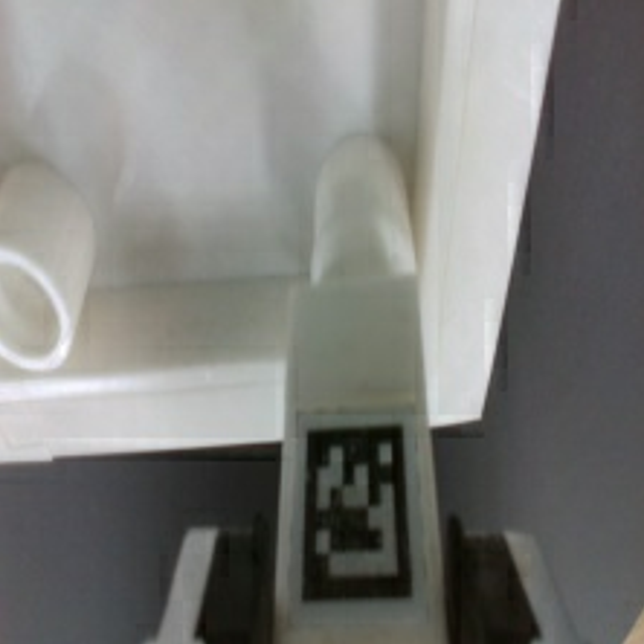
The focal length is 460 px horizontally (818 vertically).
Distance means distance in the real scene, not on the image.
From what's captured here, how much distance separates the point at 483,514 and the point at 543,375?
0.071m

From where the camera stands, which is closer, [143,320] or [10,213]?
[10,213]

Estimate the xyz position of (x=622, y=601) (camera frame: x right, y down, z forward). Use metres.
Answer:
(0.210, 0.110, 0.319)

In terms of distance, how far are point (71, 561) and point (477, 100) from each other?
28.1cm

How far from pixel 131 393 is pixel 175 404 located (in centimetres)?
1.6

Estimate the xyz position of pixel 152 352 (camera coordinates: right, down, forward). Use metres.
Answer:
(-0.063, 0.006, 0.172)

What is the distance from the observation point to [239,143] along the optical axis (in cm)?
15.9

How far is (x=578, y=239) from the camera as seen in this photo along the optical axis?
0.599 feet

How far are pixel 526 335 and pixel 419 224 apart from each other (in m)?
0.082

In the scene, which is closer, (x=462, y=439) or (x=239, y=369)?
(x=239, y=369)

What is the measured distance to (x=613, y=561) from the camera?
0.963ft

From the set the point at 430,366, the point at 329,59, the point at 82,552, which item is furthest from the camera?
the point at 82,552

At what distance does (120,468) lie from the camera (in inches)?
9.68

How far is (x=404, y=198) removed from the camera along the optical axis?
0.509 feet

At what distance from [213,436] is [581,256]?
15.5 centimetres

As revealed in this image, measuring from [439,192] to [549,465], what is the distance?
0.156 m

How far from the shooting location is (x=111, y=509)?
0.858 ft

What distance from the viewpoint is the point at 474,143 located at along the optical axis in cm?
13.0

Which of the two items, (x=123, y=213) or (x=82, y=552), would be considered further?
(x=82, y=552)

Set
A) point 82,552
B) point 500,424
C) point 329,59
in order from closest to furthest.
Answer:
point 329,59
point 500,424
point 82,552

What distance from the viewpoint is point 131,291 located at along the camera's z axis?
185mm

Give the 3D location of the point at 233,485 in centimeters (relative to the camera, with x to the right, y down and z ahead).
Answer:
(-4.9, 5.1, 25.3)

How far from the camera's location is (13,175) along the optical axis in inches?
6.21
